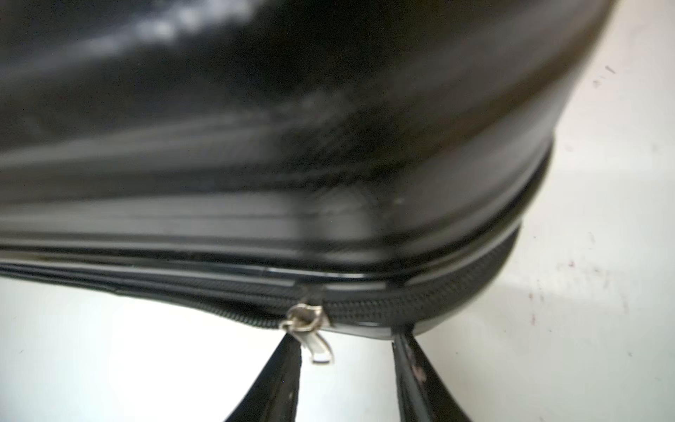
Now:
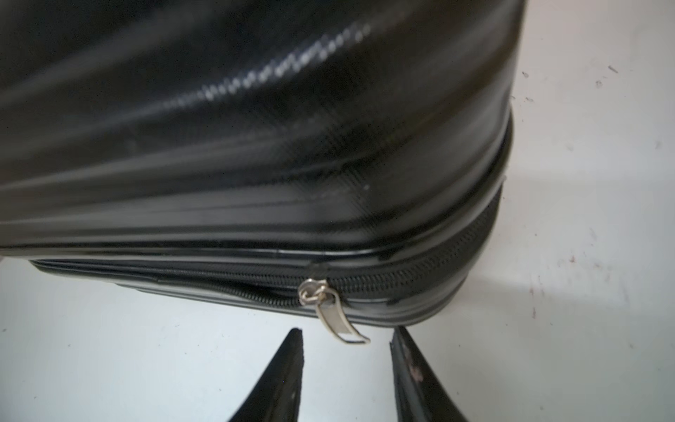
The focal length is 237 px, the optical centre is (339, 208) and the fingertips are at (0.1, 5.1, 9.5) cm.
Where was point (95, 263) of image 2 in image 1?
[39, 268]
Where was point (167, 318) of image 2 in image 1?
[134, 322]
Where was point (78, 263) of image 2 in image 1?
[19, 267]
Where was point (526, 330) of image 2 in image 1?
[524, 336]
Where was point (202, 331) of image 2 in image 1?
[174, 336]
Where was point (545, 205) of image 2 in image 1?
[544, 207]
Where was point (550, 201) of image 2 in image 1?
[549, 203]
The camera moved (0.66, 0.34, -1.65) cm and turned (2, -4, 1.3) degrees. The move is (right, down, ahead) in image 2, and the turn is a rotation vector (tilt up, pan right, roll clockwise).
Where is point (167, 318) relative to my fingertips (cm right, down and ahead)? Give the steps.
In image 1: (134, 322)
Lens distortion: small
Without the rotation = (134, 322) rotated by (-2, 4, -1.3) degrees = (161, 330)
Shift in y = 330 - 318 = 12 px
Pixels from centre = 330 - 208 = 122 px
Depth = (focal length * move down - pixels from centre * move ahead) / shift = (237 * 0.34 - 122 * (-1.65)) / 12 = (80.58 - (-201.3)) / 12 = 281.88 / 12 = 23.5 cm
Right of the camera ~ -17.1 cm
Down from the camera ~ 10.2 cm
Offset = (right, down, depth) - fingertips = (-17.1, 10.2, 23.5) - (0.1, 5.1, 9.5) = (-17.2, 5.1, 14.0) cm
Is that point where the fingertips would close? no
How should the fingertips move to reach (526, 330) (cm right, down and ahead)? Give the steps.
In image 1: (524, 336)
Lens distortion: small
Without the rotation = (524, 336) rotated by (-2, 4, -1.3) degrees = (560, 350)
Shift in x = 560 - 526 = 34 px
Pixels from centre = 560 - 339 = 221 px
Depth = (focal length * move right - pixels from centre * move ahead) / shift = (237 * 0.66 - 221 * (-1.65)) / 34 = (156.42 - (-364.65)) / 34 = 521.07 / 34 = 15.3 cm
Right of the camera ~ 12.1 cm
Down from the camera ~ 7.4 cm
Offset = (right, down, depth) - fingertips = (12.1, 7.4, 15.3) - (0.1, 5.1, 9.5) = (12.0, 2.3, 5.8) cm
Is that point where the fingertips would close? no
